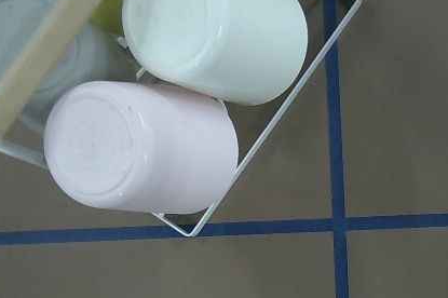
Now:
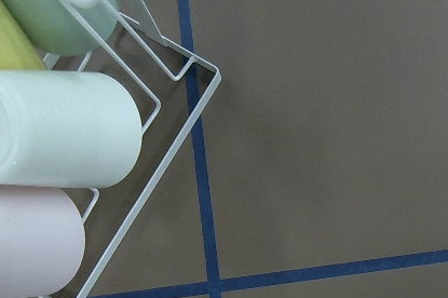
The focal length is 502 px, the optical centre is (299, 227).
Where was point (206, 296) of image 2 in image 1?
[330, 233]
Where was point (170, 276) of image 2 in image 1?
[293, 209]
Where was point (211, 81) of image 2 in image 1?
[353, 3]
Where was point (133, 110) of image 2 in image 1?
[302, 20]
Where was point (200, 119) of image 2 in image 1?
[336, 43]
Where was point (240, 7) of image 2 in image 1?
out of view
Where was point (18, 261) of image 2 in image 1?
[190, 170]
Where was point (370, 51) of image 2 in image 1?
out of view
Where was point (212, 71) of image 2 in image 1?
out of view
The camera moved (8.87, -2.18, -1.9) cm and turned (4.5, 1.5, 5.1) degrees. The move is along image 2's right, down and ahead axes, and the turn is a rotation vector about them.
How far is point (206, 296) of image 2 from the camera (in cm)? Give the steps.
Same point in image 1: (330, 233)
Lens distortion: small
With the camera's turn undone = (330, 233) rotated by (-4.5, -1.5, -5.1) degrees = (319, 270)
Parallax in x = 319 - 206 = 113 px
Pixels from centre = 319 - 299 = 20 px
Depth = (focal length * move right - pixels from centre * move ahead) / parallax = (502 * 8.87 - 20 * (-1.9)) / 113 = (4452.74 - (-38)) / 113 = 4490.74 / 113 = 39.7 cm
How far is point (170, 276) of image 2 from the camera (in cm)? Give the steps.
Same point in image 1: (293, 209)
Lens distortion: small
With the camera's turn undone = (293, 209) rotated by (-4.5, -1.5, -5.1) degrees = (280, 250)
Parallax in x = 280 - 170 = 110 px
Pixels from centre = 280 - 299 = -19 px
Depth = (focal length * move right - pixels from centre * move ahead) / parallax = (502 * 8.87 - (-19) * (-1.9)) / 110 = (4452.74 - 36.1) / 110 = 4416.64 / 110 = 40.2 cm
